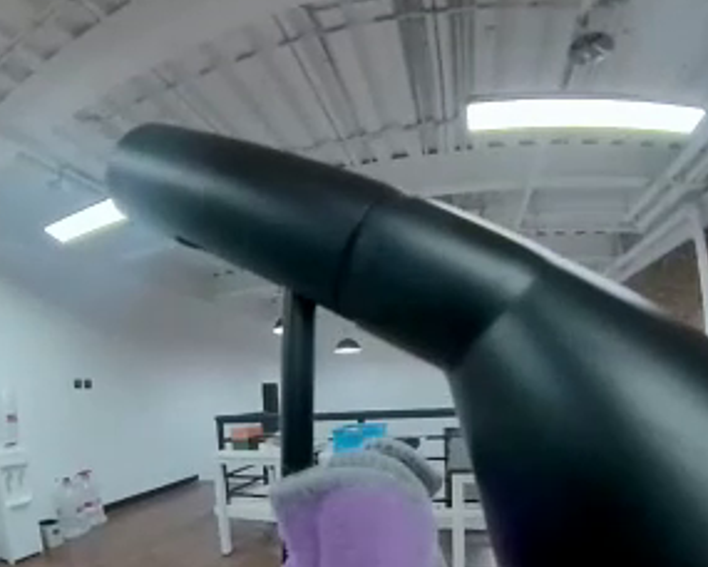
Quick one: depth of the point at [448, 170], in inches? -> 116.9in from the camera.
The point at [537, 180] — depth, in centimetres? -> About 279.8cm.
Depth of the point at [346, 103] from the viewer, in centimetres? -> The camera is 250.0cm from the point at [346, 103].
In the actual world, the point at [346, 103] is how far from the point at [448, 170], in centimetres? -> ~94.7cm
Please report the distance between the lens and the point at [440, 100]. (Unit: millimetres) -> 2447mm or so.
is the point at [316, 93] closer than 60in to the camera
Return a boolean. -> false
